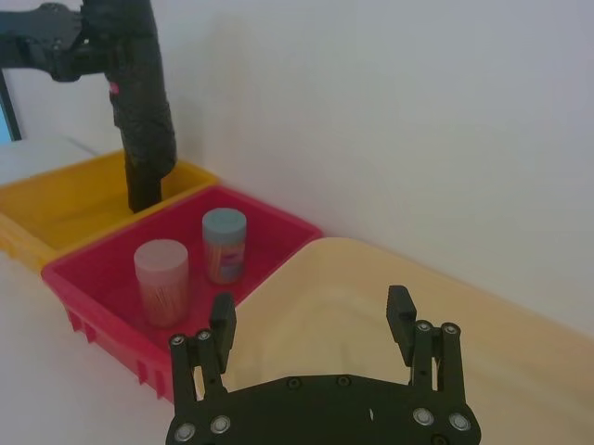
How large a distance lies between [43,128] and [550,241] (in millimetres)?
920

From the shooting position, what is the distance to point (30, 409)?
11.74 inches

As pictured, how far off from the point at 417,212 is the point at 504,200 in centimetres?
8.3

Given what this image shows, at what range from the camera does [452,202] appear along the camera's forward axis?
1.176 ft

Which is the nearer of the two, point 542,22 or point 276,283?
point 542,22

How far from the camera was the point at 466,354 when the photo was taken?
38.3cm

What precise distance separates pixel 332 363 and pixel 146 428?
0.574 ft

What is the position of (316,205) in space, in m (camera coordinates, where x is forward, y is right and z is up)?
(0.450, 0.021, 0.021)

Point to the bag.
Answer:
[139,93]

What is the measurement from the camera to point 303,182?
448 millimetres

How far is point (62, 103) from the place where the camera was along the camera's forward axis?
0.691 m

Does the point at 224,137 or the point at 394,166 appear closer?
the point at 394,166

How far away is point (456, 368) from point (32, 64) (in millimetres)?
348

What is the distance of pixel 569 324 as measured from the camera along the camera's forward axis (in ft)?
1.112

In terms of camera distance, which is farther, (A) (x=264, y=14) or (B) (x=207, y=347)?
(A) (x=264, y=14)

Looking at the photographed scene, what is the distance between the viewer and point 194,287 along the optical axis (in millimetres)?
426

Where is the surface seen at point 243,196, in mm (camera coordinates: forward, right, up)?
(486, -73, 35)

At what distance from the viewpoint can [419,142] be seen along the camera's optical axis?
13.90 inches
